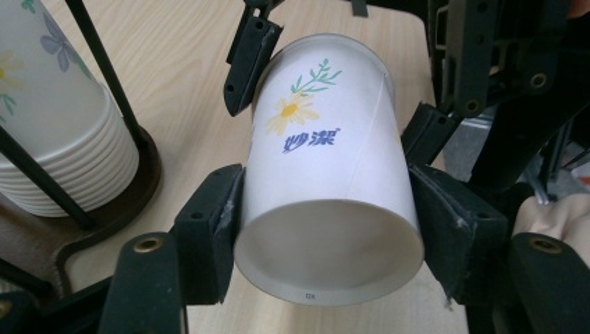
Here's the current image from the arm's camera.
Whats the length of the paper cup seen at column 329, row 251 3.5 in
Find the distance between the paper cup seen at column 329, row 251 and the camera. 3.1 in
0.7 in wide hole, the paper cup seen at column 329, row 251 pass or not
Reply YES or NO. NO
